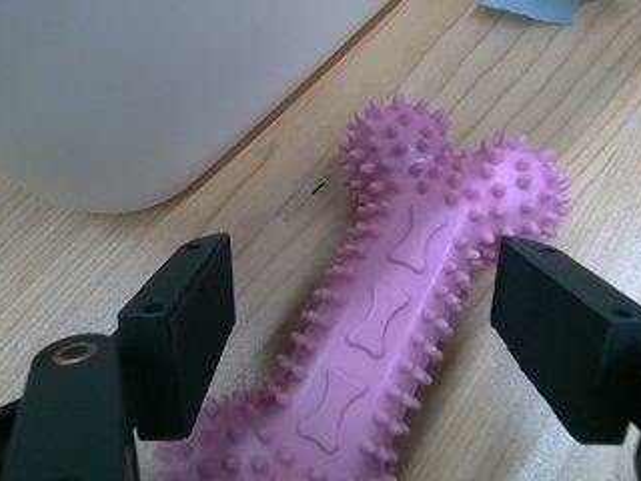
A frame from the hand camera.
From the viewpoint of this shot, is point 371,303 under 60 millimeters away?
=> No.
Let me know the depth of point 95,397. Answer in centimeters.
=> Depth: 5.4 centimeters.
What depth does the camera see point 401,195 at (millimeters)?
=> Maybe 103 millimeters.
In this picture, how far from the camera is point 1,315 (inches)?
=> Depth: 5.0 inches.
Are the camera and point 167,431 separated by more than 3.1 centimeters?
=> Yes.
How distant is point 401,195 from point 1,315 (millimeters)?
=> The distance is about 121 millimeters.
